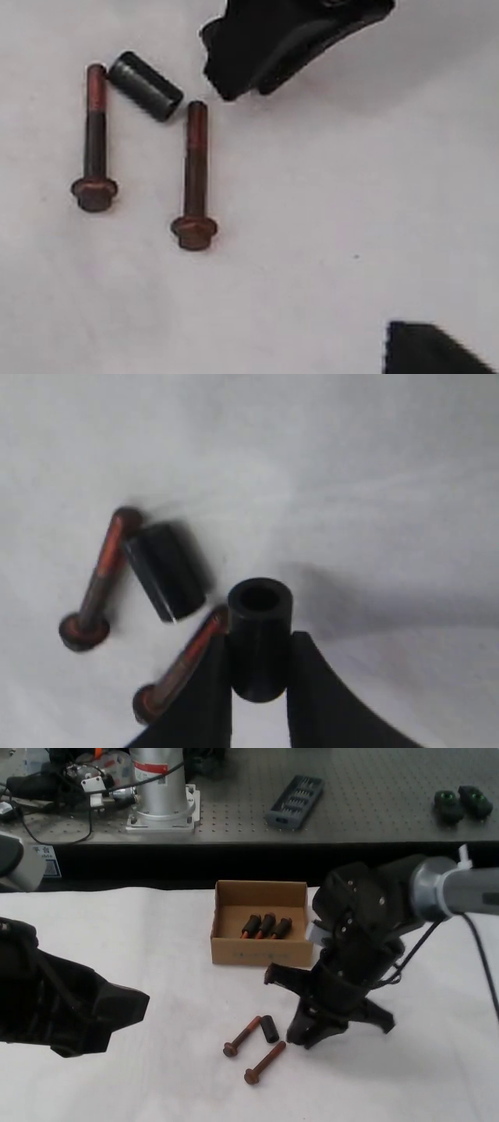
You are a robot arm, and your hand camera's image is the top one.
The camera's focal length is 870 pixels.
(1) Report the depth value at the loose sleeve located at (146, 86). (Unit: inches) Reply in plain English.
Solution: From where the picture was taken, the loose sleeve located at (146, 86) is about 15.1 in away.
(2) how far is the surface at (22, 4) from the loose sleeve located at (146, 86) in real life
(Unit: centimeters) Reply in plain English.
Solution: From the loose sleeve located at (146, 86) to the surface at (22, 4) it is 7.6 cm.
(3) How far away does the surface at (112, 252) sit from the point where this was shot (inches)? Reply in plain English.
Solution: Along the camera's viewing axis, the surface at (112, 252) is 14.3 in out.
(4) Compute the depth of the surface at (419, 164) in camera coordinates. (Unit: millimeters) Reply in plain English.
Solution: In camera coordinates, the surface at (419, 164) has a depth of 424 mm.
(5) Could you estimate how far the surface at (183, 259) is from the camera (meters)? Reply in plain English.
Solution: The surface at (183, 259) has a depth from the camera of 0.371 m.
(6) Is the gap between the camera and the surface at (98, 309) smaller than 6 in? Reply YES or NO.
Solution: NO.
